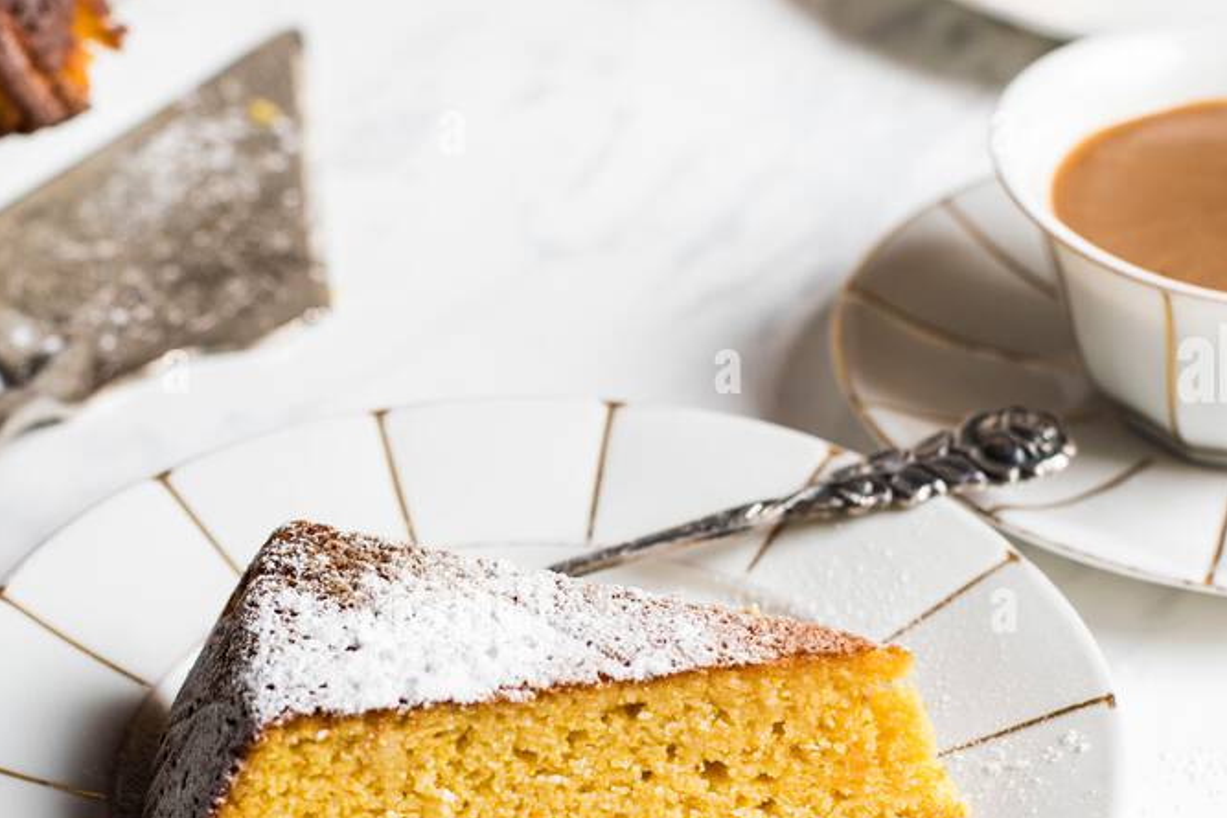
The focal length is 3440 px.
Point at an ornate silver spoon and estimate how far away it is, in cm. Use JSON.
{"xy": [878, 482], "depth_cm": 57.3}
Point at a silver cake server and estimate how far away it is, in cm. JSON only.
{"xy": [54, 350], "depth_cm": 65.5}
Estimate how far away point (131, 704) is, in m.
0.547
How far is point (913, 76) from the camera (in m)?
0.739
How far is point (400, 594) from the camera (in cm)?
52.8
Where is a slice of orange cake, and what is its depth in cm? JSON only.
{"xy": [508, 752], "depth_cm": 52.1}
